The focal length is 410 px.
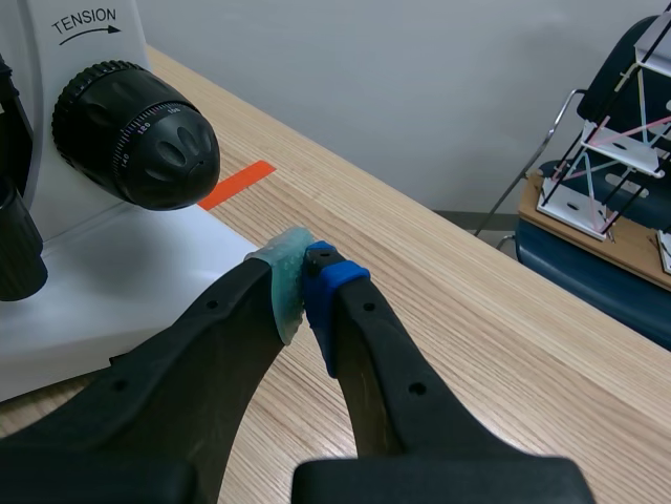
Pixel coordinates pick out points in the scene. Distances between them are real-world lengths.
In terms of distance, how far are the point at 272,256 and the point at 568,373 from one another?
281 millimetres

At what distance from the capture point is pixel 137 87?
0.548 feet

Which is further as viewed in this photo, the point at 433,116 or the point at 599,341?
the point at 433,116

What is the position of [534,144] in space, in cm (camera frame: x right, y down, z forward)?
(55.8, -30.7, 118.6)

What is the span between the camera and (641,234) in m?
0.97

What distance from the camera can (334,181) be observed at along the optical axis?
1.319 feet

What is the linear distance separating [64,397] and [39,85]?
0.16m

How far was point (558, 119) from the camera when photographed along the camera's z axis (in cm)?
103.1

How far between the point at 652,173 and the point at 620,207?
11.7 cm

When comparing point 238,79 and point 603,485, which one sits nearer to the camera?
point 603,485

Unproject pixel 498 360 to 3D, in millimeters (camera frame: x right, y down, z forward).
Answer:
(113, 80, 296)

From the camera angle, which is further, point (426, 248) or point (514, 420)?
point (426, 248)

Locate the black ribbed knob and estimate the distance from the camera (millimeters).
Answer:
[137, 138], 158 millimeters

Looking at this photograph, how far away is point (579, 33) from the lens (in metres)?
1.00

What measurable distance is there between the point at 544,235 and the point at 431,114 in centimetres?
45.0

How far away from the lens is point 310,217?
358 mm

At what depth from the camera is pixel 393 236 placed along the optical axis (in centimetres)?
36.3

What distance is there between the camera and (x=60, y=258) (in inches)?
7.94
